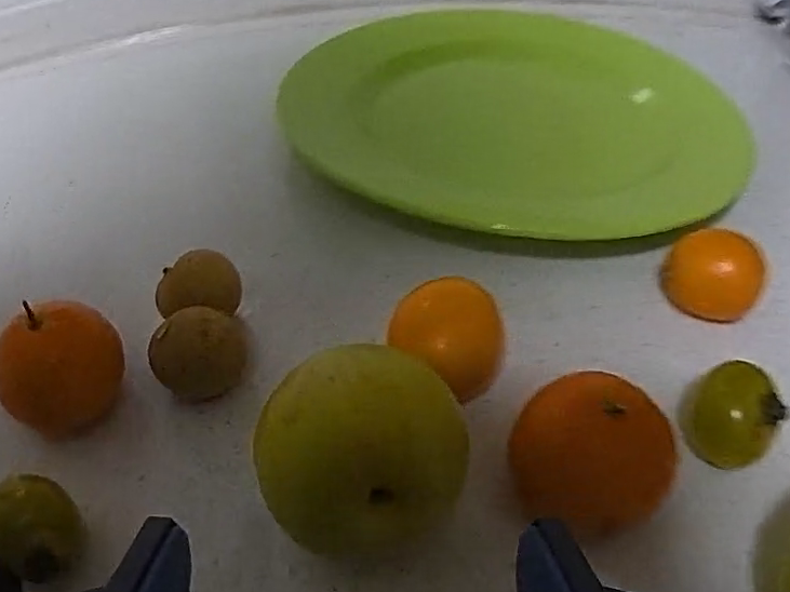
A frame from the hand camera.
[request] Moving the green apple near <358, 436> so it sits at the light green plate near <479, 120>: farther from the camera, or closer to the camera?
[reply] farther
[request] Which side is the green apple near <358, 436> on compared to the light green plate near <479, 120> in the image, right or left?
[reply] left
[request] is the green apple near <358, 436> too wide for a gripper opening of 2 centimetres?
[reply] yep
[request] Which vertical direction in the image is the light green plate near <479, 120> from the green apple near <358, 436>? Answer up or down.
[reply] up
